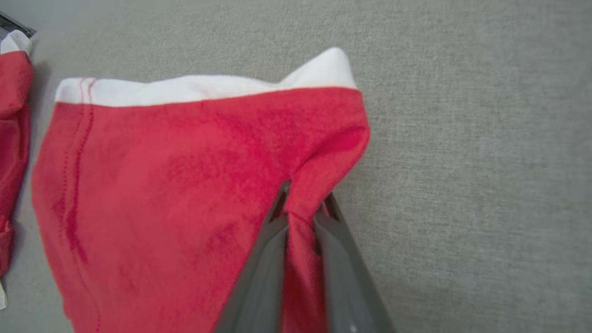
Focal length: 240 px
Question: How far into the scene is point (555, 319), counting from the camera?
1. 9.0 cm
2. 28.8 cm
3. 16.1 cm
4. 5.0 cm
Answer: 1.

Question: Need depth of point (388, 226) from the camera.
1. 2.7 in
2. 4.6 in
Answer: 2.

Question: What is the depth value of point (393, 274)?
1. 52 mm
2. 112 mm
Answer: 2.

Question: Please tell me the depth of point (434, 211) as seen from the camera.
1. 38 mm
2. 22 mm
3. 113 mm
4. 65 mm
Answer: 3.

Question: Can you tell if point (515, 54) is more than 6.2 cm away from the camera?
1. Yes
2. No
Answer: 1.

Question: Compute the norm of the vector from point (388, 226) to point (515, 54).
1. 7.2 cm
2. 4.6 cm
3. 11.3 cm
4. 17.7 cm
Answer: 3.

